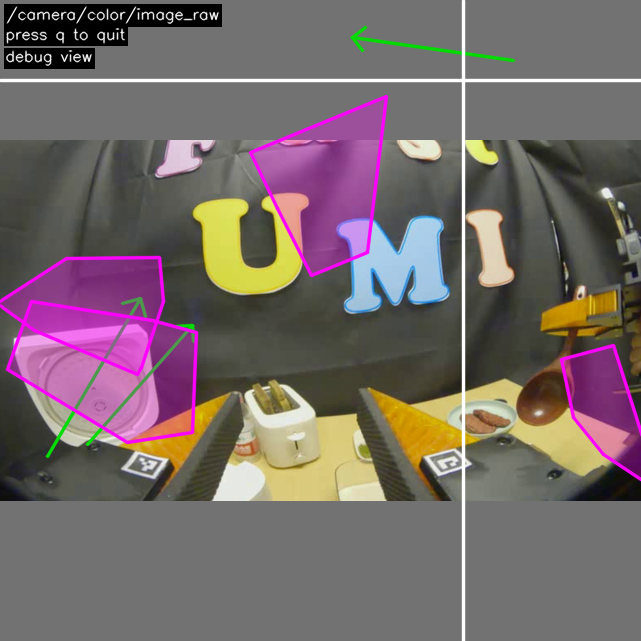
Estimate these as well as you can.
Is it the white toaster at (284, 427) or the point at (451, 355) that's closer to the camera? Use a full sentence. Depth-wise, of the white toaster at (284, 427) and the point at (451, 355), the nearer is the white toaster at (284, 427).
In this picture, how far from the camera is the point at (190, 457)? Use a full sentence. The range from the camera to the point at (190, 457) is 8.3 cm.
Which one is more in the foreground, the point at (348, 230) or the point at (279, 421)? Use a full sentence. Comparing how far the point at (348, 230) and the point at (279, 421) are from the camera, the nearer is the point at (279, 421).
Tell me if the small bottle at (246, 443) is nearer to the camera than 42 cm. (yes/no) no
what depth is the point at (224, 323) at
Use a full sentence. In camera coordinates, the point at (224, 323) has a depth of 75.3 cm.
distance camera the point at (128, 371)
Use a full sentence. From the look of it, the point at (128, 371) is 38.2 cm from the camera.
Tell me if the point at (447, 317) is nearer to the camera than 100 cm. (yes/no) yes
